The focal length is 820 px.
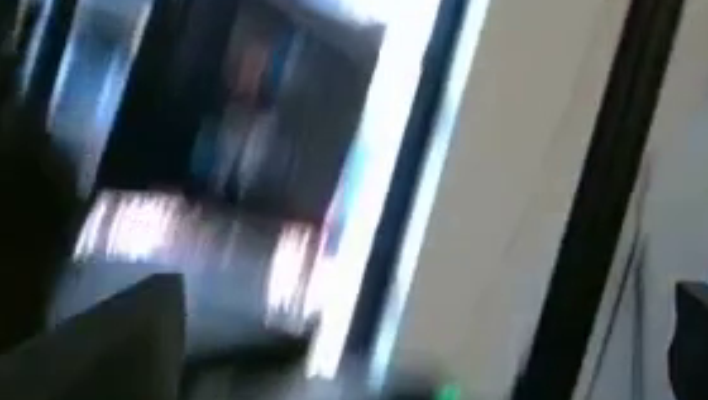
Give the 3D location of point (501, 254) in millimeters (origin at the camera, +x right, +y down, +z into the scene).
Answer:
(588, 214, 3278)

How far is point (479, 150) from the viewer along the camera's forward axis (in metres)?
3.27

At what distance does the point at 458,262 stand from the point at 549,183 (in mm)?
478

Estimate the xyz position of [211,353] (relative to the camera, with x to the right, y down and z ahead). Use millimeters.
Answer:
(-183, 195, 1054)

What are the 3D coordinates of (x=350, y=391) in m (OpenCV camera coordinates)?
(-0.006, 0.280, 1.218)

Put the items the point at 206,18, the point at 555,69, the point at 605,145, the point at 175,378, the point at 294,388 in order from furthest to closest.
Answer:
the point at 555,69 → the point at 294,388 → the point at 206,18 → the point at 605,145 → the point at 175,378

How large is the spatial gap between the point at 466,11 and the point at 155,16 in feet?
8.66

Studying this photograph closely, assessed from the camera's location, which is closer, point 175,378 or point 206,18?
point 175,378

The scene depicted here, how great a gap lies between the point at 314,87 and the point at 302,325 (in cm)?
36.8

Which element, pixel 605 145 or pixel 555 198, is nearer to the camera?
pixel 605 145

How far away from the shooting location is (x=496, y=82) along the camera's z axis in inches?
128.28

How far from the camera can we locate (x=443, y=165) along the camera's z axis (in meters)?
3.26

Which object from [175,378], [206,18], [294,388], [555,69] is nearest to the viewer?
[175,378]

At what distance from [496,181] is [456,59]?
51.8cm

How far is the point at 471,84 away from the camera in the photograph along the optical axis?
3.26 metres

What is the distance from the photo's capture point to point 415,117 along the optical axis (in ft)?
11.34

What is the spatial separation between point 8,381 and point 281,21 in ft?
3.46

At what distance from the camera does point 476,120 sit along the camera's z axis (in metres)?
3.26

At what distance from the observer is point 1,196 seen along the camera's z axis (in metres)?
0.37

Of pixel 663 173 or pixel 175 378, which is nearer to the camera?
pixel 175 378

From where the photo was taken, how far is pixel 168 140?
3.198 ft

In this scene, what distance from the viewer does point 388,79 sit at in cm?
344.2

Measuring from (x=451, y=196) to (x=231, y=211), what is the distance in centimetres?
220.1
